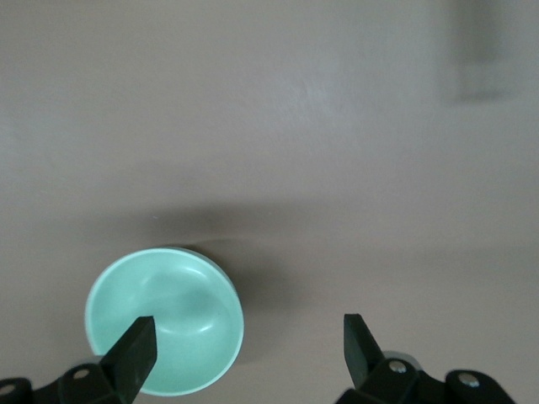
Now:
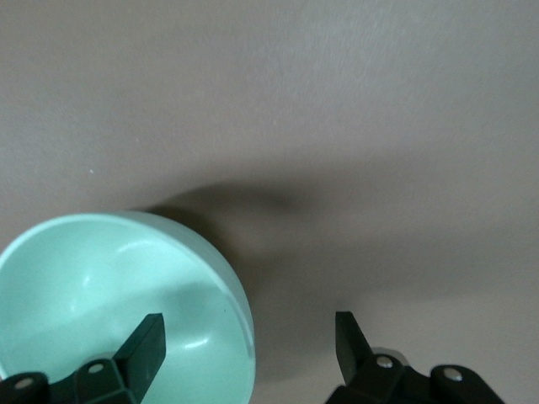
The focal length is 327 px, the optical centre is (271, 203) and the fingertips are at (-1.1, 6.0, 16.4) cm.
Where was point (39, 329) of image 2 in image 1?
[115, 314]
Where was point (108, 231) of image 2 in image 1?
[165, 257]
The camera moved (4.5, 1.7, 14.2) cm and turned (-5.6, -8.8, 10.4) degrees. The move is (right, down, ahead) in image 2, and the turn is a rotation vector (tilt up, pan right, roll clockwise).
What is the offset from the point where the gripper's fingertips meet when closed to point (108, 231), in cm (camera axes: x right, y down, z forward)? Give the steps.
Match in image 1: (165, 257)
Lens distortion: small
Corrected for the turn = (165, 257) rotated by (5.6, 8.8, -10.4) degrees = (227, 236)
Disparity in x = 227 - 108 = 119 px
Pixels from centre = 227 - 271 = -44 px
Depth = (focal length · move right - pixels from centre · move ahead) / disparity = (327 · 4.5 - (-44) · 14.2) / 119 = (1471.5 - (-624.8)) / 119 = 2096.3 / 119 = 17.6 cm
Right of the camera = (x - centre x) · depth / focal length = (108 - 271) · 17.6 / 327 = -8.8 cm
Down from the camera = (y - centre y) · depth / focal length = (231 - 203) · 17.6 / 327 = 1.5 cm
From the fingertips = (right, down, depth) - fingertips = (-8.8, 1.5, 17.6) - (-1.1, 6.0, 16.4) = (-7.7, -4.5, 1.2) cm
Would closing now pinch that exact spot? no
